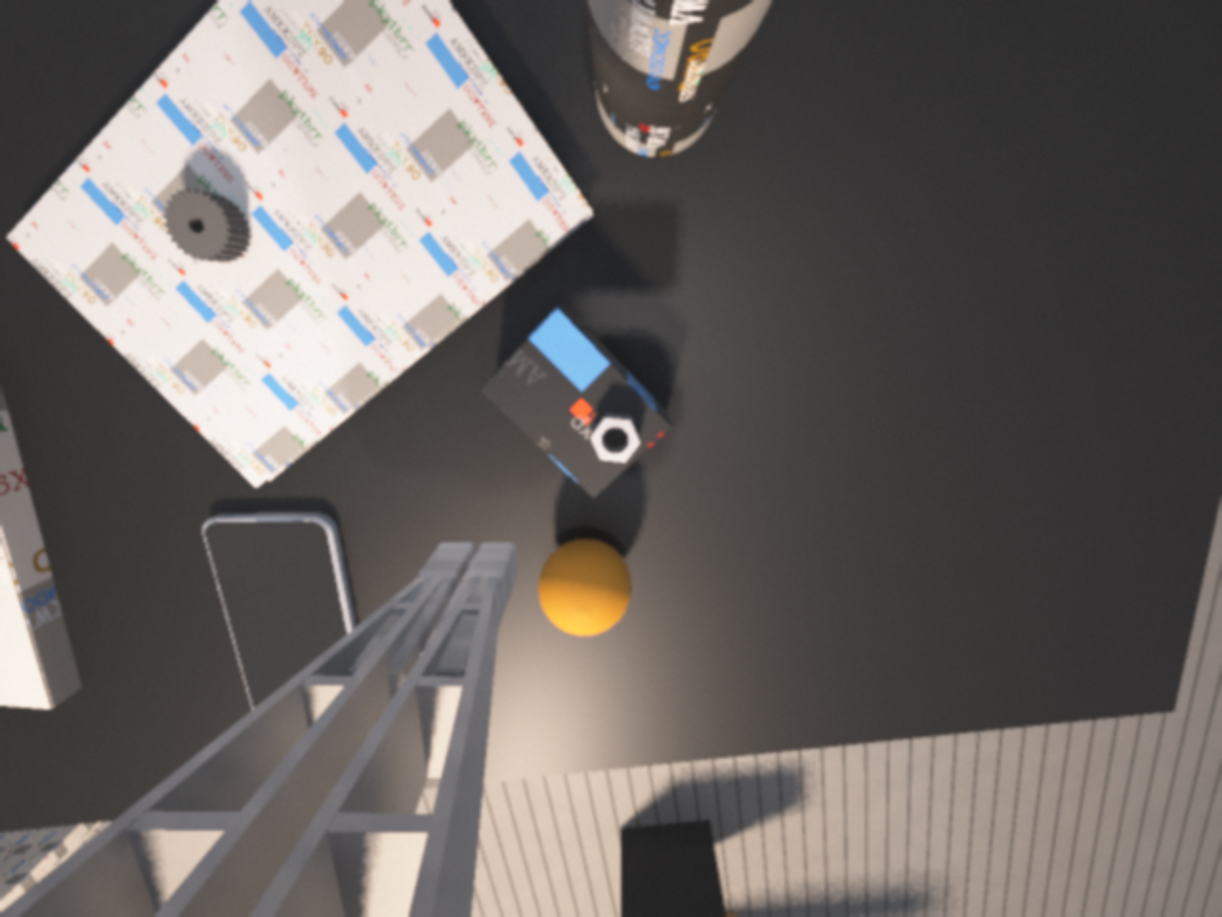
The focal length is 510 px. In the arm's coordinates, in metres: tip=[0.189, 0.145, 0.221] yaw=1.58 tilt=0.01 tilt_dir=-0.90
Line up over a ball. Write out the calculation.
Ball: pixel (585, 587)
Spot straight below the gripper: (552, 422)
Gap right in the picture: about 0.015 m
Gap up in the picture: about -0.078 m
Picture right, in the arm's axes = (cos(yaw), sin(yaw)) = (cos(1.58), sin(1.58)) = (-0.009, 1.000)
Picture up, in the arm's axes = (-sin(yaw), cos(yaw)) = (-1.000, -0.009)
Move = gap right * picture right + gap up * picture up = 0.015 * (-0.009, 1.000) + (-0.078) * (-1.000, -0.009) = (0.078, 0.016) m
Target = tip + move = (0.189, 0.145) + (0.078, 0.016) = (0.267, 0.161) m
Length of the move = sqrt(0.078^2 + 0.016^2) = 0.080 m
Lined up already (within 0.02 m)? 0.080 >= 0.02, so no
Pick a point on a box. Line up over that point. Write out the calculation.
Box: pixel (573, 400)
Spot straight below the gripper: (552, 422)
Gap right in the picture: about 0.010 m
Gap up in the picture: about 0.011 m
Picture right, in the arm's axes = (cos(yaw), sin(yaw)) = (cos(1.58), sin(1.58)) = (-0.009, 1.000)
Picture up, in the arm's axes = (-sin(yaw), cos(yaw)) = (-1.000, -0.009)
Move = gap right * picture right + gap up * picture up = 0.010 * (-0.009, 1.000) + 0.011 * (-1.000, -0.009) = (-0.011, 0.010) m
Target = tip + move = (0.189, 0.145) + (-0.011, 0.010) = (0.178, 0.155) m
Length of the move = sqrt((-0.011)^2 + 0.010^2) = 0.015 m
Lined up already (within 0.02 m)? 0.015 < 0.02, so yes
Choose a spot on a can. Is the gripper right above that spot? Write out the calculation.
Can: pixel (667, 65)
Spot straight below the gripper: (552, 422)
Gap right in the picture: about 0.043 m
Gap up in the picture: about 0.116 m
Picture right, in the arm's axes = (cos(yaw), sin(yaw)) = (cos(1.58), sin(1.58)) = (-0.009, 1.000)
Picture up, in the arm's axes = (-sin(yaw), cos(yaw)) = (-1.000, -0.009)
Move = gap right * picture right + gap up * picture up = 0.043 * (-0.009, 1.000) + 0.116 * (-1.000, -0.009) = (-0.116, 0.042) m
Target = tip + move = (0.189, 0.145) + (-0.116, 0.042) = (0.073, 0.187) m
Length of the move = sqrt((-0.116)^2 + 0.042^2) = 0.123 m
Lined up (within 0.02 m)? 0.123 >= 0.02, so no
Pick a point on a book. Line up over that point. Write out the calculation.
Book: pixel (333, 199)
Spot straight below the gripper: (552, 422)
Gap right in the picture: about -0.098 m
Gap up in the picture: about 0.097 m
Picture right, in the arm's axes = (cos(yaw), sin(yaw)) = (cos(1.58), sin(1.58)) = (-0.009, 1.000)
Picture up, in the arm's axes = (-sin(yaw), cos(yaw)) = (-1.000, -0.009)
Move = gap right * picture right + gap up * picture up = -0.098 * (-0.009, 1.000) + 0.097 * (-1.000, -0.009) = (-0.096, -0.099) m
Target = tip + move = (0.189, 0.145) + (-0.096, -0.099) = (0.093, 0.046) m
Length of the move = sqrt((-0.096)^2 + (-0.099)^2) = 0.138 m
Lined up already (within 0.02 m)? 0.138 >= 0.02, so no
